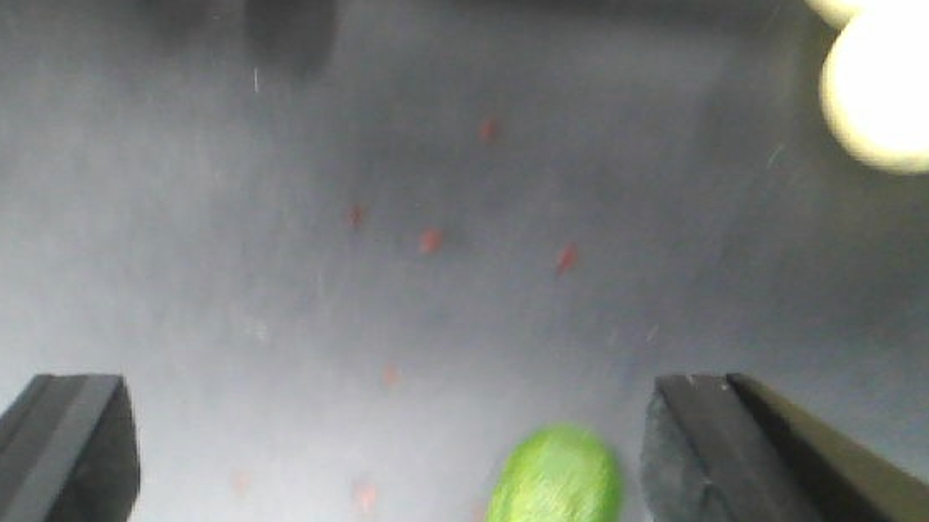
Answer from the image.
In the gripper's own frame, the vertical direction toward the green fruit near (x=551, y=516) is down.
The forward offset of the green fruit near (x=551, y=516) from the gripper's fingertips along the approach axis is 0.16 meters.
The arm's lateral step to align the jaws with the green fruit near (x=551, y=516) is 0.07 meters right.
